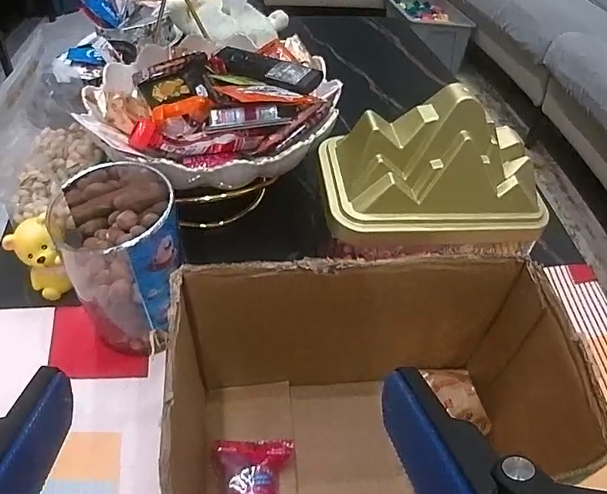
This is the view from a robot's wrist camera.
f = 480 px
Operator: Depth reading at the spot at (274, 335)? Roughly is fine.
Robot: 323 mm
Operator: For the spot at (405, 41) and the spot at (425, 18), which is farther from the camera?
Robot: the spot at (425, 18)
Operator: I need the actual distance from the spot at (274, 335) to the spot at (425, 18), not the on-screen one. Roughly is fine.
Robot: 1600 mm
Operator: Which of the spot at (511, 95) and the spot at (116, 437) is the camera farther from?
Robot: the spot at (511, 95)
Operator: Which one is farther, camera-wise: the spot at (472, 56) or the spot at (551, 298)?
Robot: the spot at (472, 56)
